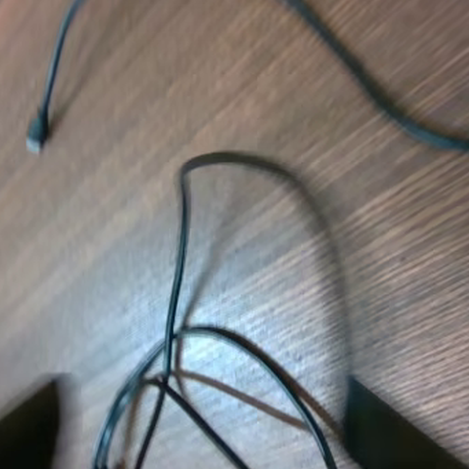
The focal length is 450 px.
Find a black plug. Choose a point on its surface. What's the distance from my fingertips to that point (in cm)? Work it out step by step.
Where the fingertips would meet: at (208, 396), depth ≈ 9.5 cm
Black plug: at (37, 132), depth ≈ 25.4 cm
Ahead = object depth − fingertip depth = 25.4 − 9.5 = 15.9 cm
Right of the fingertips ≈ -9.7 cm
Down from the fingertips ≈ -9.2 cm
Distance = √(ahead² + right² + down²) = √(15.9² + (-9.7)² + (-9.2)²) = 20.8 cm
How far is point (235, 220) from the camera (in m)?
0.192
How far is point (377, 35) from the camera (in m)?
0.158
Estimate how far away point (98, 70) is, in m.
0.234
